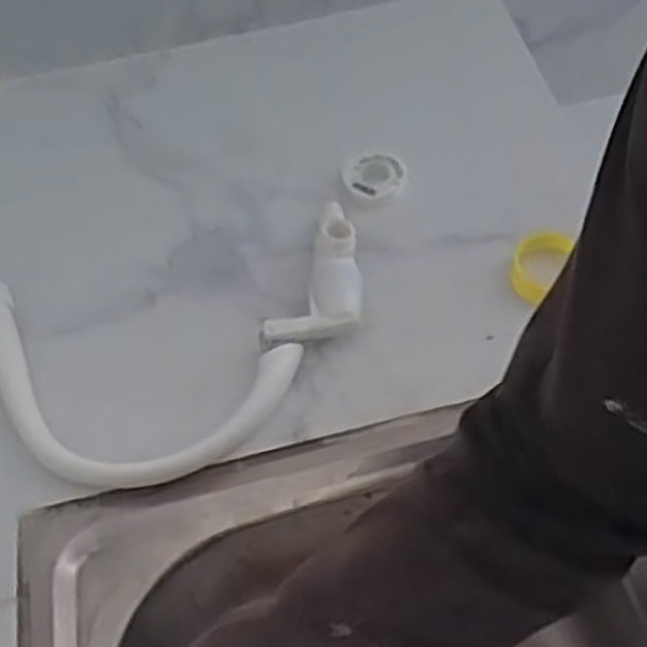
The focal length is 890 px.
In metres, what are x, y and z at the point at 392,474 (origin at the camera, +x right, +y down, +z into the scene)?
(0.047, 0.102, 0.604)

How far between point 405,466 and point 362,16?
50.8cm

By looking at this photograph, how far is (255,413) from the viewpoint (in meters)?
0.629

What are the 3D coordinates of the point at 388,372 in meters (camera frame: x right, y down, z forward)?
(0.046, 0.035, 0.633)

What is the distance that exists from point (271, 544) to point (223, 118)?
44.1 cm

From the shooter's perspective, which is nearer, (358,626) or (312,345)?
(358,626)

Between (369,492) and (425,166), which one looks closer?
(369,492)

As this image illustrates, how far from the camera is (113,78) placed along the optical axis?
32.80 inches

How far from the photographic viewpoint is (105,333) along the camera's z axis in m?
0.679

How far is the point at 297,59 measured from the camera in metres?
0.903

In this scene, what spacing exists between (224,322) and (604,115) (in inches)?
26.34

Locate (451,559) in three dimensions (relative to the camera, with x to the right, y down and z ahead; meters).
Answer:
(0.059, 0.108, 0.408)

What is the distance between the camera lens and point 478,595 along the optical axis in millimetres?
409

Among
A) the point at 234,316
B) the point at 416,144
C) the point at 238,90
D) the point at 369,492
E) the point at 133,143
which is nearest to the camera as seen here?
the point at 369,492

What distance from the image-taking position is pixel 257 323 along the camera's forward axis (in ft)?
2.204

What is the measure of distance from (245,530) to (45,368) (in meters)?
0.191

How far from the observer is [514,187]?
109.5cm

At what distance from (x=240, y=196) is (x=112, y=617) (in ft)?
1.124

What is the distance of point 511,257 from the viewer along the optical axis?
0.681 metres

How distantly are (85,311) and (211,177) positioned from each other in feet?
0.528

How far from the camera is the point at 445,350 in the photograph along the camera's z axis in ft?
2.103

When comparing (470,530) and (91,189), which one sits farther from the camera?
(91,189)

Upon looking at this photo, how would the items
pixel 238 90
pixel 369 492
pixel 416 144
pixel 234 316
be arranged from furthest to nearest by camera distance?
pixel 416 144, pixel 238 90, pixel 234 316, pixel 369 492
